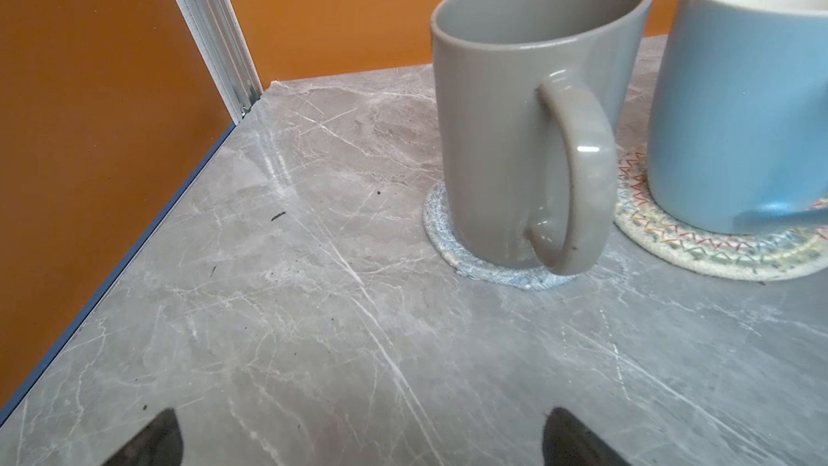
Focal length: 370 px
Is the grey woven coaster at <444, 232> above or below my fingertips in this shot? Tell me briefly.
In the shot, the grey woven coaster at <444, 232> is above the fingertips.

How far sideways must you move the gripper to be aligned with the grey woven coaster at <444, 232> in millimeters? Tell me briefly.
Close to 53 mm right.

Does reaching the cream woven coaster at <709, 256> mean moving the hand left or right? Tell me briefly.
Looks like right.

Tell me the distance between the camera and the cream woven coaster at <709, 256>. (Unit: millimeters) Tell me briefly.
I'd say 181 mm.

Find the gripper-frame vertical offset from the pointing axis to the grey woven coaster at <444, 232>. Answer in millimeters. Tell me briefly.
Go 26 mm down.

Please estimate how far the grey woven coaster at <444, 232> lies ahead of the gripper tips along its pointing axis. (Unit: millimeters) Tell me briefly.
About 146 mm, forward only.

